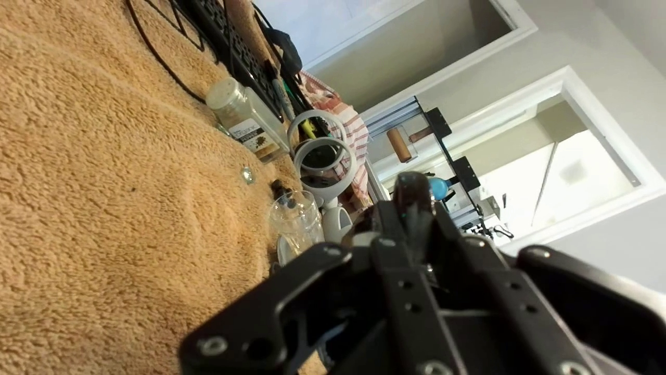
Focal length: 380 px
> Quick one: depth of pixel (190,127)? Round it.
approximately 31 cm
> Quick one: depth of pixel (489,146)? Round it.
approximately 422 cm
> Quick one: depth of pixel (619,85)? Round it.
approximately 278 cm
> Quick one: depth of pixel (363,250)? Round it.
approximately 13 cm
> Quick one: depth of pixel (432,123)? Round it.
approximately 122 cm
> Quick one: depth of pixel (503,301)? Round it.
approximately 9 cm
